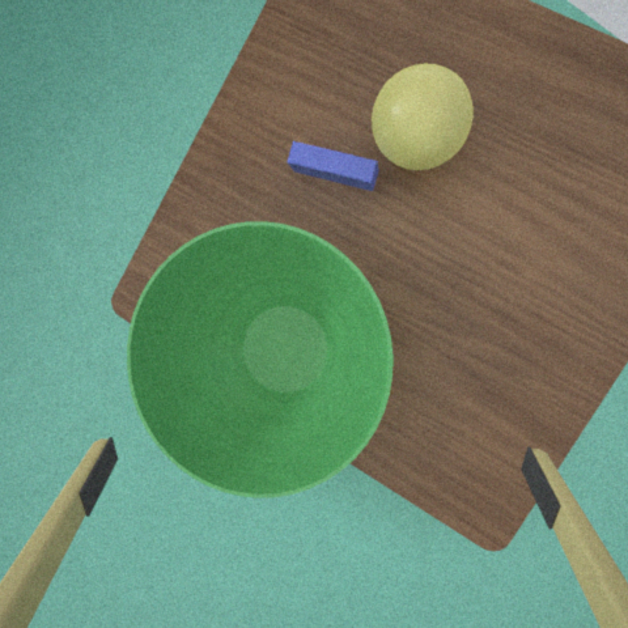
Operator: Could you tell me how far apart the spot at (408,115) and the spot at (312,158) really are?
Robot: 3.1 inches
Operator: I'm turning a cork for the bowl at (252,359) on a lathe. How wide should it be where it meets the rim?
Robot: 6.4 inches
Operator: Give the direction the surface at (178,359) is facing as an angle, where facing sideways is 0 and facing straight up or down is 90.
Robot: 29°
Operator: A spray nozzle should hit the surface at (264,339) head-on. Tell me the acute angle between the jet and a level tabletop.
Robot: 90°
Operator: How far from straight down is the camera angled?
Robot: 10°
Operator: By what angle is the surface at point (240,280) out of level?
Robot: 50°
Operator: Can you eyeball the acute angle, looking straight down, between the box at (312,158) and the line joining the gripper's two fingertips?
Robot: 15°
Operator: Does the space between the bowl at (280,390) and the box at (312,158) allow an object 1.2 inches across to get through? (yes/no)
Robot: Yes
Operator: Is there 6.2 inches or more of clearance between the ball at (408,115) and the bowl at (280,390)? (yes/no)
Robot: No
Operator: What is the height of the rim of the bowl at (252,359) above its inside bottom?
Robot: 3.3 inches
